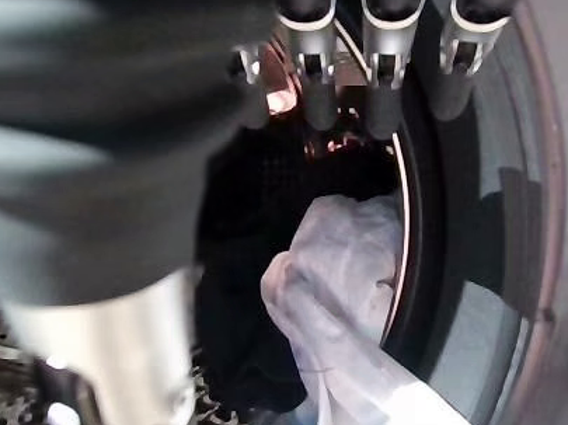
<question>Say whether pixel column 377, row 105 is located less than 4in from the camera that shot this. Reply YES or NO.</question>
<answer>NO</answer>
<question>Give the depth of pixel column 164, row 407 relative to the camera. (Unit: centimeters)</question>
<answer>8.5cm</answer>
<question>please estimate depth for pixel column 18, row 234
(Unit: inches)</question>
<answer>2.4in</answer>
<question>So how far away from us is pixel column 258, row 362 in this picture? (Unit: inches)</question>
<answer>11.1in</answer>
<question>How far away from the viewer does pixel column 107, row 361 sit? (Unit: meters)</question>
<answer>0.075m</answer>
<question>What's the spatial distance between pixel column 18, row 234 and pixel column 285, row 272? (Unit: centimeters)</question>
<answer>24.3cm</answer>
